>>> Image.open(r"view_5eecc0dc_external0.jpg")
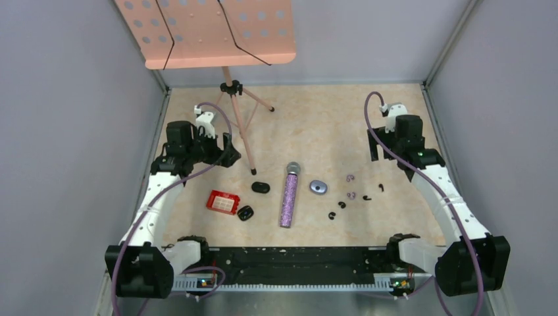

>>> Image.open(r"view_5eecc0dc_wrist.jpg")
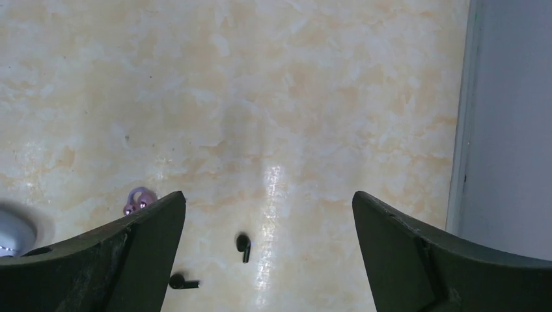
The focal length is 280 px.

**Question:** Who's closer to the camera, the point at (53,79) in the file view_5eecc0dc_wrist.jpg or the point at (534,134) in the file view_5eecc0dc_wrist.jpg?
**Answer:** the point at (53,79) in the file view_5eecc0dc_wrist.jpg

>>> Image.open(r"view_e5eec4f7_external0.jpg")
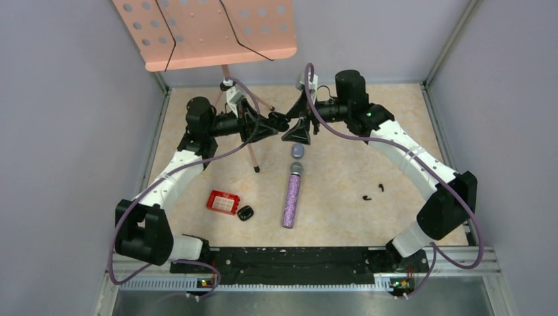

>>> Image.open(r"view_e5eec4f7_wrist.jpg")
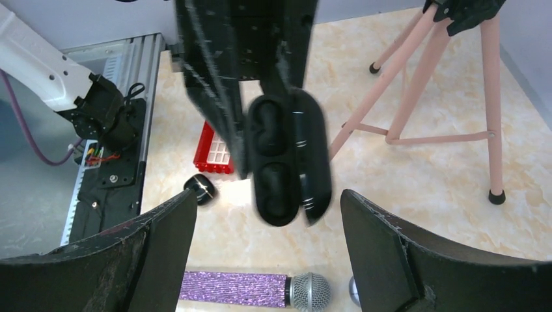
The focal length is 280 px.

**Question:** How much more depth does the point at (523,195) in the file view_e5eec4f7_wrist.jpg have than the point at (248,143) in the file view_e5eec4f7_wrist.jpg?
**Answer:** 28.1 cm

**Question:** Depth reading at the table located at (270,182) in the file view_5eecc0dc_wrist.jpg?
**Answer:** 30.5 cm

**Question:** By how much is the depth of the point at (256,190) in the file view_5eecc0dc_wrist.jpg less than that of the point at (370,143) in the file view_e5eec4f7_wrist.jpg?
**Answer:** 18.8 cm

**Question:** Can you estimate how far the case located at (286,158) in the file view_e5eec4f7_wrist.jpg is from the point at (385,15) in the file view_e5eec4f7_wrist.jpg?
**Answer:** 64.3 cm

